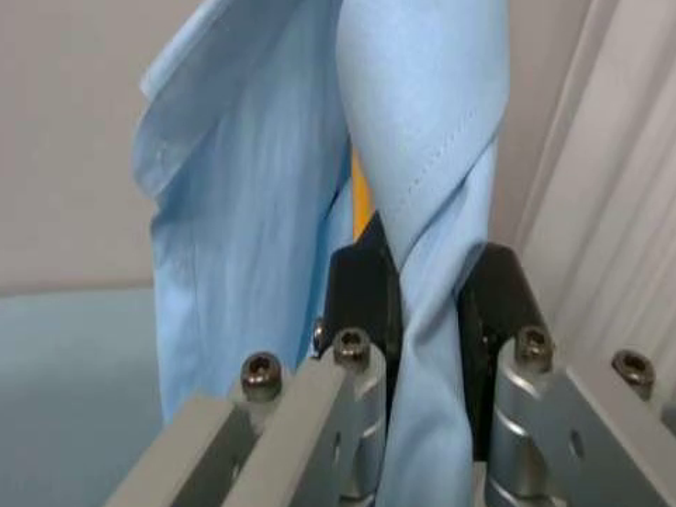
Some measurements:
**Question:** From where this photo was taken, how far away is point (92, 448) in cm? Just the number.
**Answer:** 68.1

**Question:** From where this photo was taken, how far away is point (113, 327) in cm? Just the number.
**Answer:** 65.7

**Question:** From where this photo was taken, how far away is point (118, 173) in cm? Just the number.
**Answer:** 64.0

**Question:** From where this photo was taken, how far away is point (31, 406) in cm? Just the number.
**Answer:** 63.0

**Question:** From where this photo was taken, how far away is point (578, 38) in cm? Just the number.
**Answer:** 71.5

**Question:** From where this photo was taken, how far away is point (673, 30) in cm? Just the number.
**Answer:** 59.2

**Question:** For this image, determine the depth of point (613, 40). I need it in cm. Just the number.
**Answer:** 68.7

